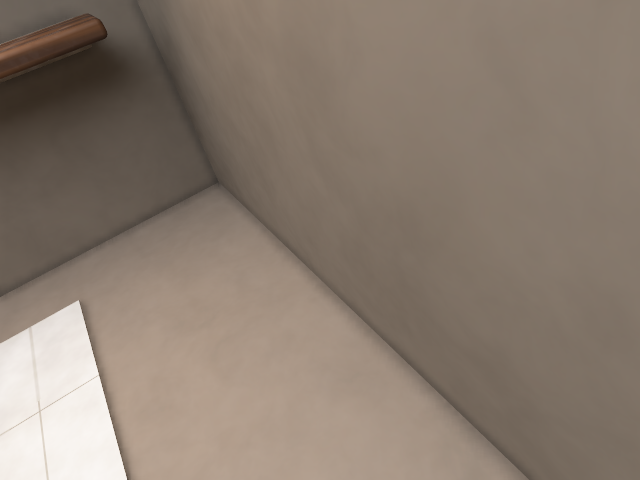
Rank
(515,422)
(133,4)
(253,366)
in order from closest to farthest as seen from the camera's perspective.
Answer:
1. (515,422)
2. (253,366)
3. (133,4)

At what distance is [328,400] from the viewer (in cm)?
95.1

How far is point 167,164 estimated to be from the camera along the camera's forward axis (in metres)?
1.625

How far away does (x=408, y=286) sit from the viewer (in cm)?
76.2

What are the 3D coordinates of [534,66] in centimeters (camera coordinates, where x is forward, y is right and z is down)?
(34.9, 16.7, -13.5)

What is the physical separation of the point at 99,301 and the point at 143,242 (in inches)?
10.55

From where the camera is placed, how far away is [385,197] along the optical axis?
667mm

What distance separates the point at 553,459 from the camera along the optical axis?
0.649 m

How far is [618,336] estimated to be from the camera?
42.1 cm

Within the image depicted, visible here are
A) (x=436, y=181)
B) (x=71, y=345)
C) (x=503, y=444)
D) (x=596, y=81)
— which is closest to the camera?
(x=596, y=81)

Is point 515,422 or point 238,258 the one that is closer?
point 515,422

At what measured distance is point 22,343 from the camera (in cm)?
129.8

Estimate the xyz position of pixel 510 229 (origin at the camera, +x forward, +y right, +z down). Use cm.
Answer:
(47.1, 19.9, -1.1)

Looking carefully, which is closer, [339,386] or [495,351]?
[495,351]

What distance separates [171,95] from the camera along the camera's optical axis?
1525 mm

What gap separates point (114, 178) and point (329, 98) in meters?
1.147

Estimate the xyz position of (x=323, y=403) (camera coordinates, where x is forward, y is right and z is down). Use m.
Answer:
(0.948, 0.007, 0.345)

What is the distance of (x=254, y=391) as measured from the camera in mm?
1010

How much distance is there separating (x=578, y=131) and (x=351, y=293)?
29.51 inches

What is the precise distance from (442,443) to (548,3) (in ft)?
2.466

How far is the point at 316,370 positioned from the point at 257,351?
16.6cm

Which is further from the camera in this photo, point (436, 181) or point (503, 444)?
point (503, 444)

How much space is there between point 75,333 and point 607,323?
130.1 cm
